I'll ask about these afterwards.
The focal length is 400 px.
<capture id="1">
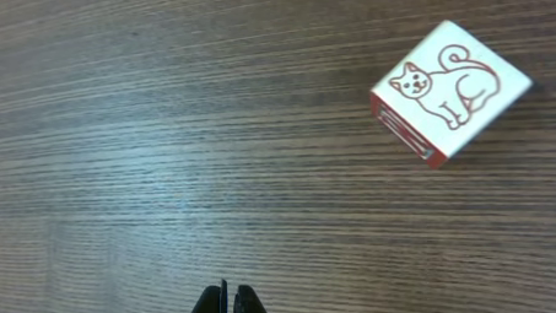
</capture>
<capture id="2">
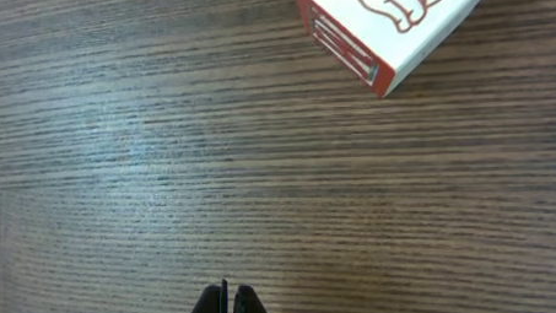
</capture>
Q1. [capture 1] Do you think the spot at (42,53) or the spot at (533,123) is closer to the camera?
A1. the spot at (533,123)

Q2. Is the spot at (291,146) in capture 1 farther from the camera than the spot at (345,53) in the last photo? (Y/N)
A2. Y

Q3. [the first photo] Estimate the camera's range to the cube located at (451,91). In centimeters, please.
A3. 12.2 cm

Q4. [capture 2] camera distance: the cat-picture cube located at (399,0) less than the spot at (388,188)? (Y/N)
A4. Y

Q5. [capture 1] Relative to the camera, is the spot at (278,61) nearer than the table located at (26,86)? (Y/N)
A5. Y

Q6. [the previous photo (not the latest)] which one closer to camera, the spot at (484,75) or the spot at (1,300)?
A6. the spot at (484,75)

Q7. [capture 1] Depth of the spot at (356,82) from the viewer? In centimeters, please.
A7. 16.1 cm

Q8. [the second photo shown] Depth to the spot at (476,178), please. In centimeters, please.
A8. 11.3 cm

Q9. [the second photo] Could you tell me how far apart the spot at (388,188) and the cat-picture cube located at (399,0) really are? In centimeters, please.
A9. 5.1 cm

